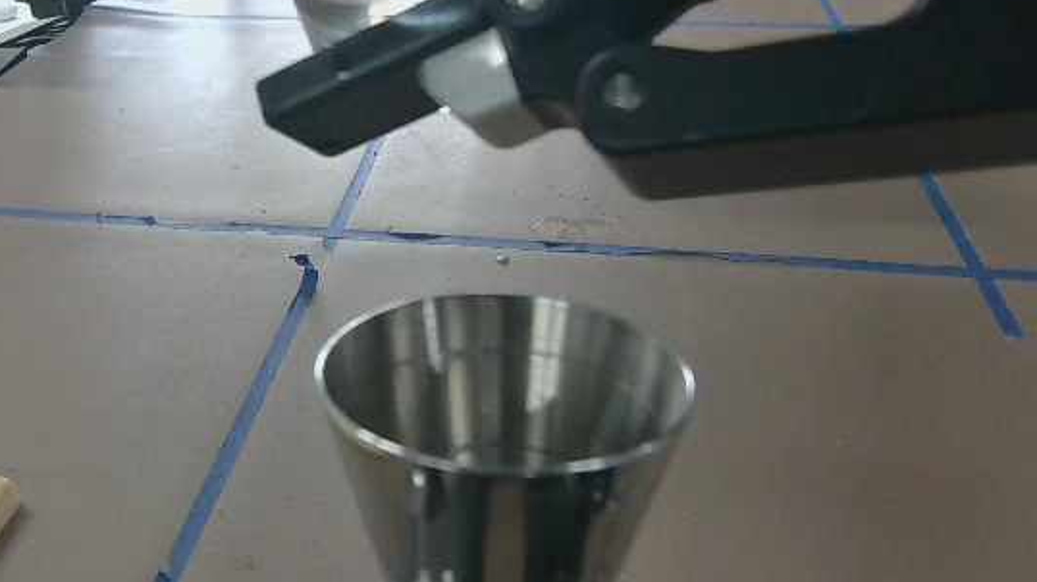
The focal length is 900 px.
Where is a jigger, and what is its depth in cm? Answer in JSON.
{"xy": [507, 426], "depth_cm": 19.3}
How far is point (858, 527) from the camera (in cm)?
38.8
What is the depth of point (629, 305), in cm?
52.4
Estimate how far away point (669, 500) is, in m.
0.405
